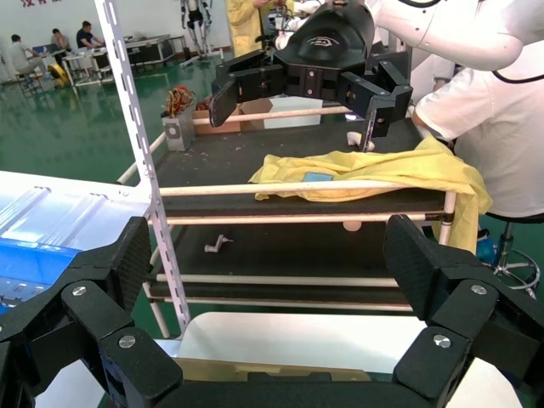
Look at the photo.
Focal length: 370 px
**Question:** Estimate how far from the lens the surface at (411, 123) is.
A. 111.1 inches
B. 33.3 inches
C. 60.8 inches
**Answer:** C. 60.8 inches

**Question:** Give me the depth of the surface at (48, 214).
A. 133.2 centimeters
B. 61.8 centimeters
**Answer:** B. 61.8 centimeters

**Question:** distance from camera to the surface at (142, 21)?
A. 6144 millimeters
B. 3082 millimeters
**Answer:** A. 6144 millimeters

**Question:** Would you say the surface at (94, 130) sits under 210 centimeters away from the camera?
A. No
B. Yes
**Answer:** A. No

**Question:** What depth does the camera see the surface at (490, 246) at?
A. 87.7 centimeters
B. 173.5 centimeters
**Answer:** B. 173.5 centimeters

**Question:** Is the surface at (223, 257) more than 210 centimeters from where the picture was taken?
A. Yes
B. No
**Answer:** B. No

